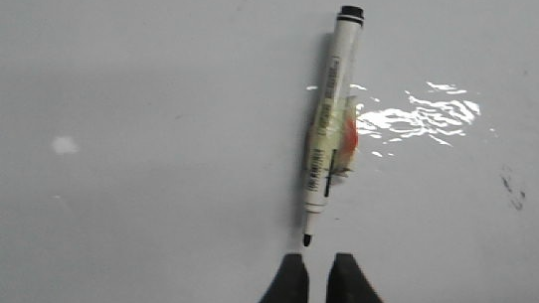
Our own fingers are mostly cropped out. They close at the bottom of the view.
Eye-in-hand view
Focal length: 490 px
[request] How much should the hand move in the plane at right angles to the fingers to point right at the whiteboard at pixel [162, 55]?
A) 9cm left, 2cm down
B) 9cm right, 2cm down
C) 9cm right, 2cm up
D) 9cm left, 2cm up
[reply] D
[request] What advance is still needed to bring the fingertips level with the marker?
A) 16cm
B) 11cm
[reply] A
[request] How deep is the whiteboard relative to the fingertips, in the gripper's pointing direction?
A) 12cm
B) 8cm
C) 5cm
D) 18cm
[reply] D
